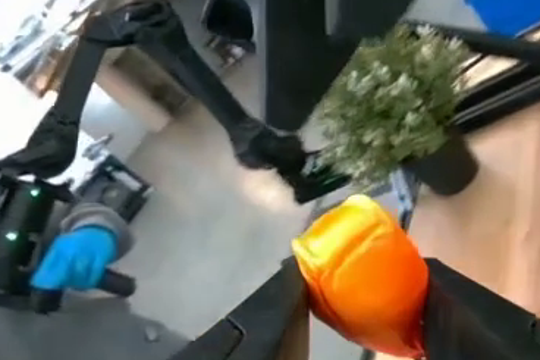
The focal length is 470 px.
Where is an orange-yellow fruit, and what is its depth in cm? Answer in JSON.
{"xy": [360, 271], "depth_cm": 9.1}
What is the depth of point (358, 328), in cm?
9.3
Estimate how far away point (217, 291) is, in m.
3.114
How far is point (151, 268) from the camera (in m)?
4.536
